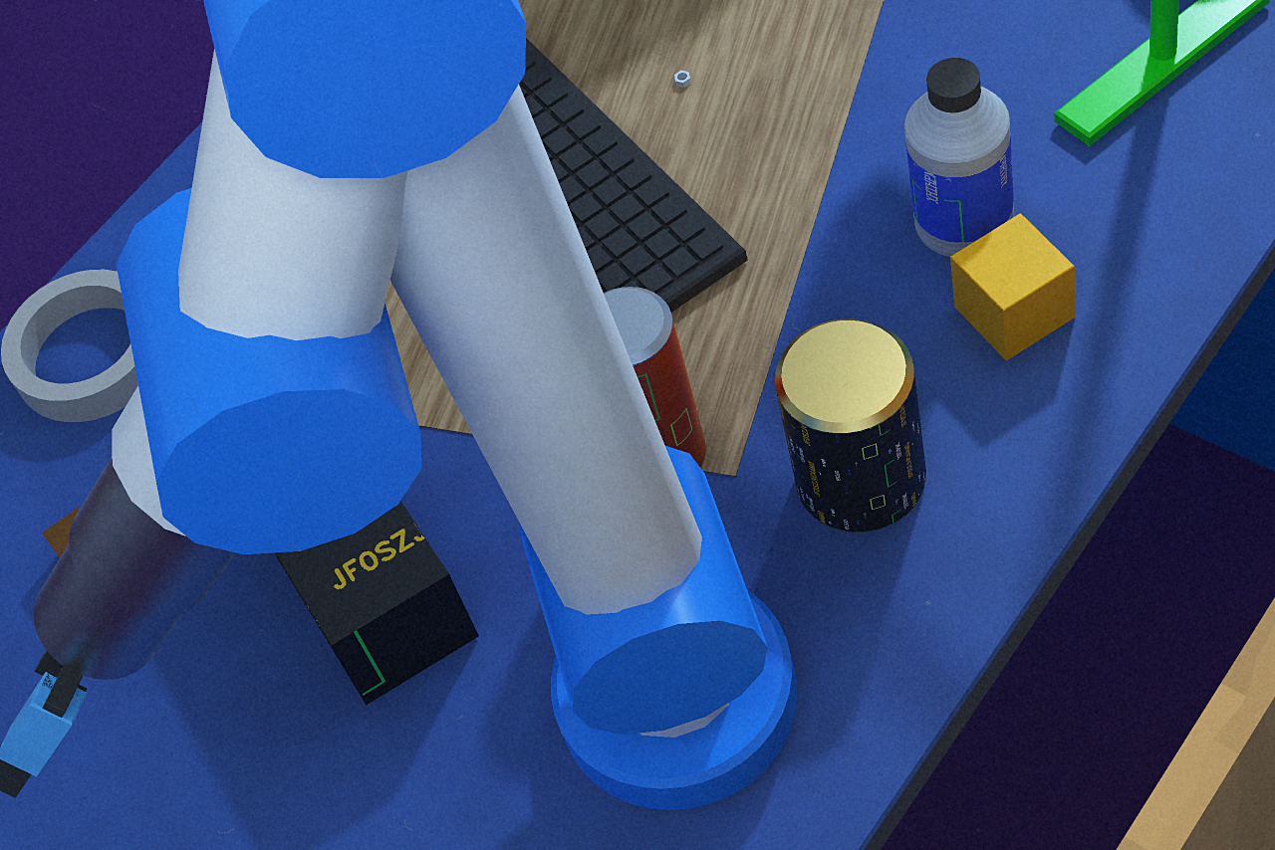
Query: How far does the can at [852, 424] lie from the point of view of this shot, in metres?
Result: 1.17 m.
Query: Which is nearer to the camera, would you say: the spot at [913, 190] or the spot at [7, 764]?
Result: The spot at [7, 764].
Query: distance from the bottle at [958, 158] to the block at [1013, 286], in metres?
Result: 0.08 m.
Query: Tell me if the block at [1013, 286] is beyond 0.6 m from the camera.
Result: Yep.
